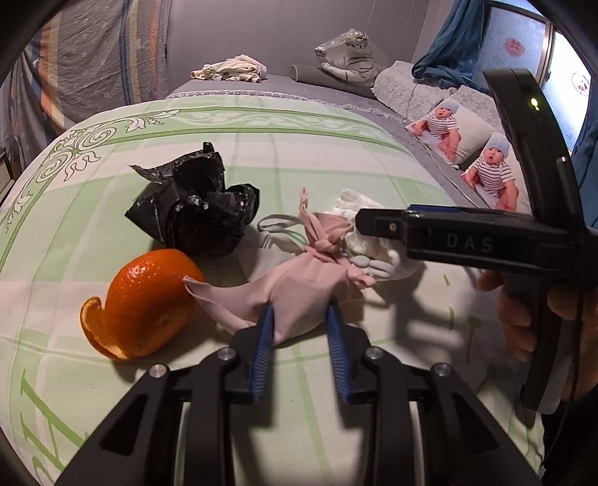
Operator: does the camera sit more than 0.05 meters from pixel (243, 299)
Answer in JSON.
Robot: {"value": true}
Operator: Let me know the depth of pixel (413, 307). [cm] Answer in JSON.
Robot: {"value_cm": 14.2}
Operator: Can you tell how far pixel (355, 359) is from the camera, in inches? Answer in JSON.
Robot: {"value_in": 3.0}
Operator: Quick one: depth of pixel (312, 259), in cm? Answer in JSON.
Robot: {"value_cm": 12.9}
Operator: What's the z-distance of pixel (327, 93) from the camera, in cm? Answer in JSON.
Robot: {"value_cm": 126.8}
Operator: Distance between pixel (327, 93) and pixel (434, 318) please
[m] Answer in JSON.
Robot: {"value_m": 1.601}
